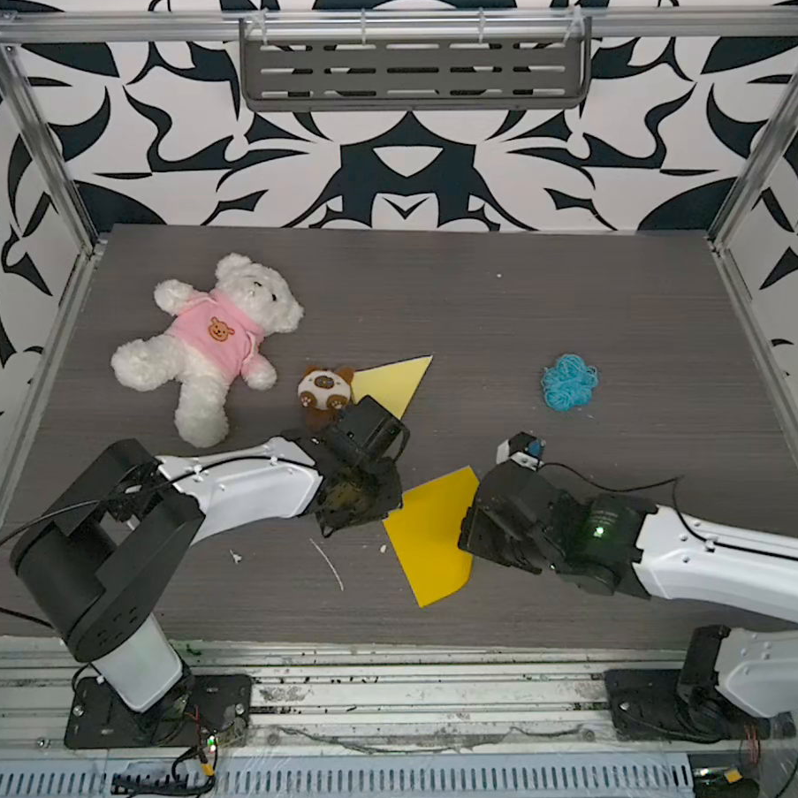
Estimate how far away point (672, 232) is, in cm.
126.1
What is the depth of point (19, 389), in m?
1.074
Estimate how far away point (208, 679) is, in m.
0.764
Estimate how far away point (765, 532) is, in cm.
52.7
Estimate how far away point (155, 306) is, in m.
0.978
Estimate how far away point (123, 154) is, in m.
1.126
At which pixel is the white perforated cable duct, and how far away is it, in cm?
(367, 777), 71.7 cm
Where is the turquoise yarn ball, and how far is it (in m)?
(567, 384), 0.999 m
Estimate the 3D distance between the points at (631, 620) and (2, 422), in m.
0.920
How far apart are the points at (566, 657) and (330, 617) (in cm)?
29.0
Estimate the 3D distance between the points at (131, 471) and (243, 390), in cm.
52.7
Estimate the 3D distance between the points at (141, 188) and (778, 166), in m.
1.087
